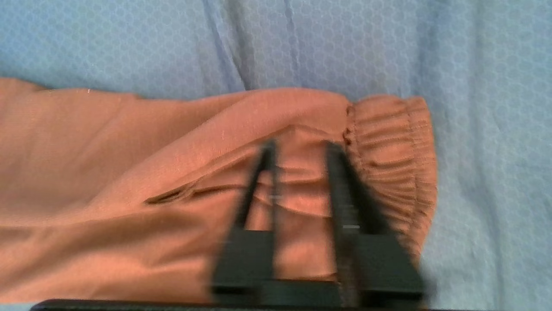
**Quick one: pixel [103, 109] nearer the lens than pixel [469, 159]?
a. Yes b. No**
b

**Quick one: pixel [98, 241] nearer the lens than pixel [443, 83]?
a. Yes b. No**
b

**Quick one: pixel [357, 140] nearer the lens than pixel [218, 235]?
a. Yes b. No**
a

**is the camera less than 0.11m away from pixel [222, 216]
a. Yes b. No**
b

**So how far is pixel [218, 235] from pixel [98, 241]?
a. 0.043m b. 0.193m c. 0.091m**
c

